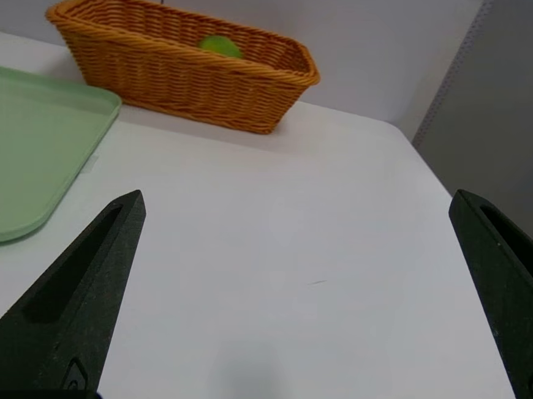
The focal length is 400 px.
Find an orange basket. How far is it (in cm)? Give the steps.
Position in the image: (132, 37)
Edges: (60, 32), (301, 93)
Size in the image = sqrt((301 - 60)**2 + (93 - 32)**2) = 249 px
Actual size ~ 25.3 cm
Distance = focal length * actual size / size in the image = 400 * 25.3 / 249 = 40.6 cm
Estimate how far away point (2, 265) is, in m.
0.237
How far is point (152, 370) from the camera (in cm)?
20.8
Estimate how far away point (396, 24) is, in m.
0.572
